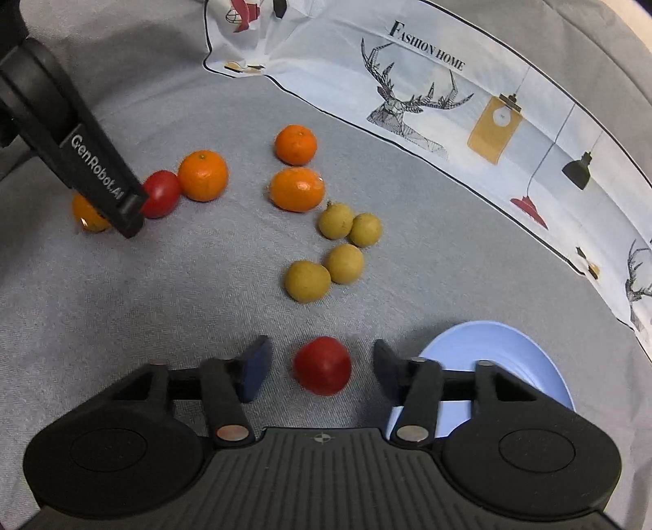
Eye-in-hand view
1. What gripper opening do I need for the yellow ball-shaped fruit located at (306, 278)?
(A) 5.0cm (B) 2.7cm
B
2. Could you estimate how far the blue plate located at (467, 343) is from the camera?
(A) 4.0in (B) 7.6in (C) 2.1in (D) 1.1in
B
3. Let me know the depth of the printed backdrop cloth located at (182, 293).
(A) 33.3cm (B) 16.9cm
B
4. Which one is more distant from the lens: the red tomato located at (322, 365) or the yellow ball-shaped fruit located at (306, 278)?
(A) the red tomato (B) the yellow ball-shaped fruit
B
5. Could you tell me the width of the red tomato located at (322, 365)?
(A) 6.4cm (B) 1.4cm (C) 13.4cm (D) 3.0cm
D
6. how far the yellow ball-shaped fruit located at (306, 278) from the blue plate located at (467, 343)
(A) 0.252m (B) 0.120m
B
